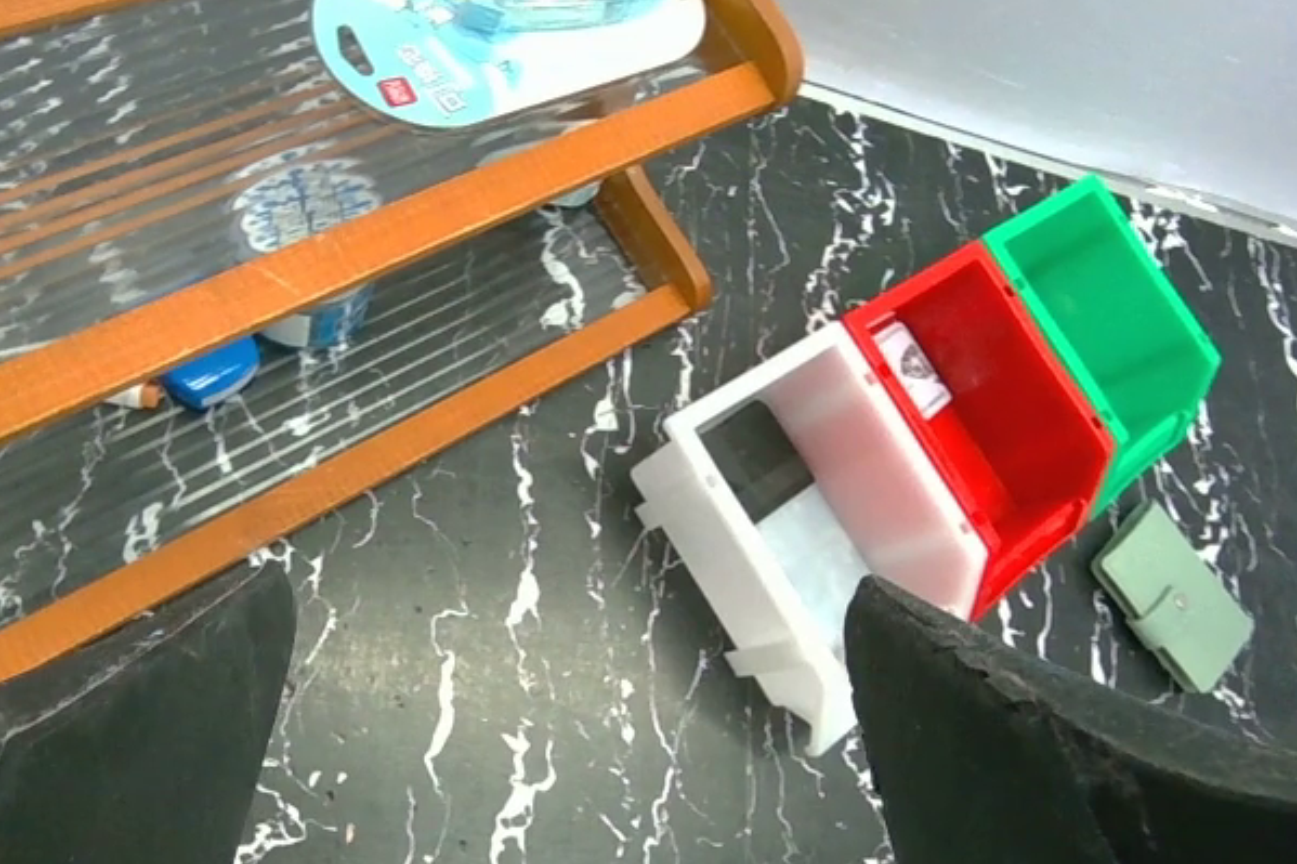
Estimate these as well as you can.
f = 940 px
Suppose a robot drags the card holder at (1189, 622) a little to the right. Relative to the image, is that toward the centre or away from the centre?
away from the centre

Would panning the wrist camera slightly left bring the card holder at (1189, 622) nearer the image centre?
no

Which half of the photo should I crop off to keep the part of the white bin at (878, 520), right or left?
left

